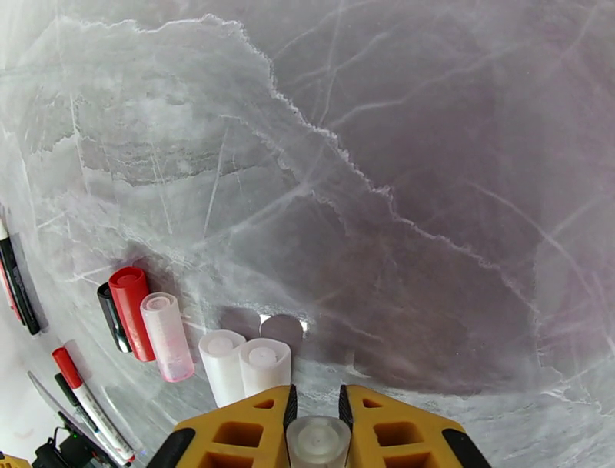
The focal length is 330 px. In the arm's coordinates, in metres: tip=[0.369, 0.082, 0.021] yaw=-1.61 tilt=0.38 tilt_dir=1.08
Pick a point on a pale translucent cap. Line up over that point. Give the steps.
Pale translucent cap: pixel (317, 441)
Where the gripper would land: (335, 373)
Offset right in the picture ≈ 0.006 m (as if seen from straight overhead; perspective puts the point's pixel left of the landing spot)
Offset up in the picture ≈ 0.007 m (as if seen from straight overhead; perspective puts the point's pixel below the landing spot)
Picture right, in the arm's axes = (cos(yaw), sin(yaw)) = (cos(-1.61), sin(-1.61)) = (-0.039, -0.999)
Picture up, in the arm's axes = (-sin(yaw), cos(yaw)) = (0.999, -0.039)
Move = offset right × picture right + offset up × picture up = 0.006 × (-0.039, -0.999) + 0.007 × (0.999, -0.039) = (0.007, -0.006) m
Target = tip + move = (0.369, 0.082) + (0.007, -0.006) = (0.376, 0.076) m
Length of the move = √(0.007² + (-0.006)²) = 0.009 m
Lined up to begin with (within 0.02 m)? 0.009 < 0.02, so yes
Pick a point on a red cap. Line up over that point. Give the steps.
Red cap: pixel (131, 312)
Where the gripper would land: (335, 373)
Offset right in the picture ≈ -0.078 m
Offset up in the picture ≈ 0.013 m
Picture right, in the arm's axes = (cos(yaw), sin(yaw)) = (cos(-1.61), sin(-1.61)) = (-0.039, -0.999)
Picture up, in the arm's axes = (-sin(yaw), cos(yaw)) = (0.999, -0.039)
Move = offset right × picture right + offset up × picture up = -0.078 × (-0.039, -0.999) + 0.013 × (0.999, -0.039) = (0.016, 0.077) m
Target = tip + move = (0.369, 0.082) + (0.016, 0.077) = (0.385, 0.159) m
Length of the move = √(0.016² + 0.077²) = 0.079 m
Lined up to begin with (within 0.02 m)? 0.079 ≥ 0.02, so no
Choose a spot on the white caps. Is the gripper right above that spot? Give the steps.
White caps: pixel (244, 369)
Where the gripper would land: (335, 373)
Offset right in the picture ≈ -0.025 m
Offset up in the picture ≈ 0.006 m
Picture right, in the arm's axes = (cos(yaw), sin(yaw)) = (cos(-1.61), sin(-1.61)) = (-0.039, -0.999)
Picture up, in the arm's axes = (-sin(yaw), cos(yaw)) = (0.999, -0.039)
Move = offset right × picture right + offset up × picture up = -0.025 × (-0.039, -0.999) + 0.006 × (0.999, -0.039) = (0.007, 0.025) m
Target = tip + move = (0.369, 0.082) + (0.007, 0.025) = (0.376, 0.107) m
Length of the move = √(0.007² + 0.025²) = 0.026 m
Lined up (within 0.02 m)? 0.026 ≥ 0.02, so no
